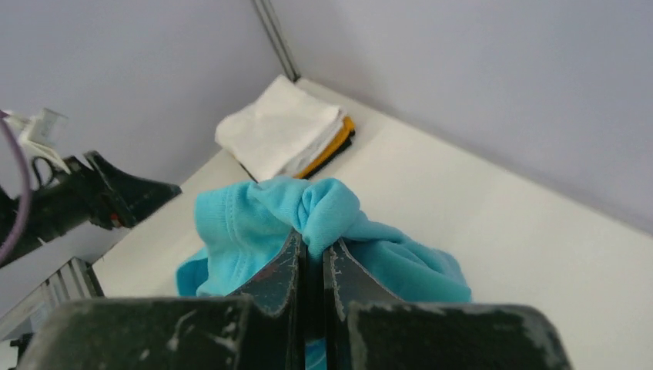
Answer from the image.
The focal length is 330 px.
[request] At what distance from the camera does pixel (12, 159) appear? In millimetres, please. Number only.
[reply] 630
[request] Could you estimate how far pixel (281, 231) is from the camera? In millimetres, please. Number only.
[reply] 144
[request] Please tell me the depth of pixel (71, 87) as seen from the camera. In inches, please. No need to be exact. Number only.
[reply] 25
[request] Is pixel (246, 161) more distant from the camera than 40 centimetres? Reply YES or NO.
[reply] YES
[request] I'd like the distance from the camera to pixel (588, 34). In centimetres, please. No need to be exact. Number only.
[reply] 37
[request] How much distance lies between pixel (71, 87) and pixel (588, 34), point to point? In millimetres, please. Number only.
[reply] 834
